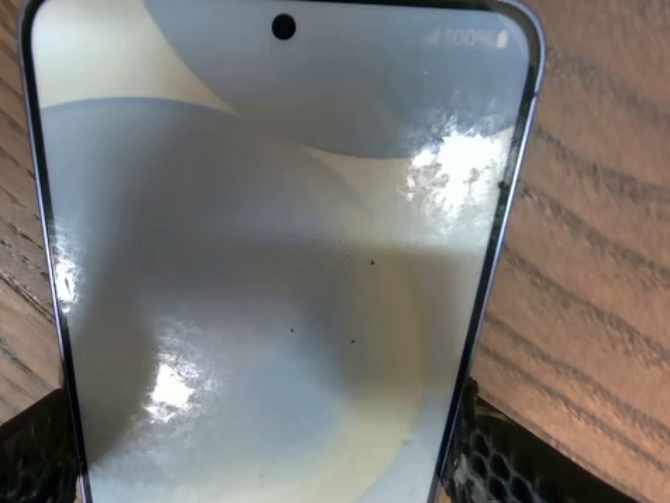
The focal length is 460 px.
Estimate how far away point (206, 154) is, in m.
0.07
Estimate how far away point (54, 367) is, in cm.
9.6
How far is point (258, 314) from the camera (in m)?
0.08
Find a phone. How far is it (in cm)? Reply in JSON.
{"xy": [279, 140], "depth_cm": 6.9}
